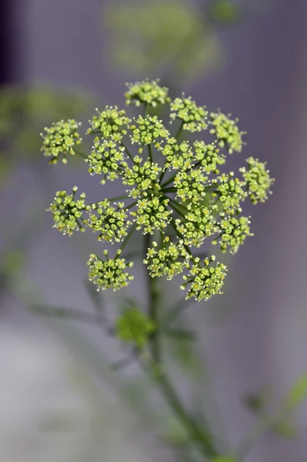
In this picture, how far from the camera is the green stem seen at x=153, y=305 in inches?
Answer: From the viewpoint of this photo, the green stem seen at x=153, y=305 is 6.7 inches away.
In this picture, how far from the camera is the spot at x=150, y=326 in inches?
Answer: From the viewpoint of this photo, the spot at x=150, y=326 is 6.9 inches away.
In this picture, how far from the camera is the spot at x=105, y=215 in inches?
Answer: From the viewpoint of this photo, the spot at x=105, y=215 is 5.7 inches away.
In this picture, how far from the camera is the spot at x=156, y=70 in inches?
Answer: From the viewpoint of this photo, the spot at x=156, y=70 is 9.6 inches away.
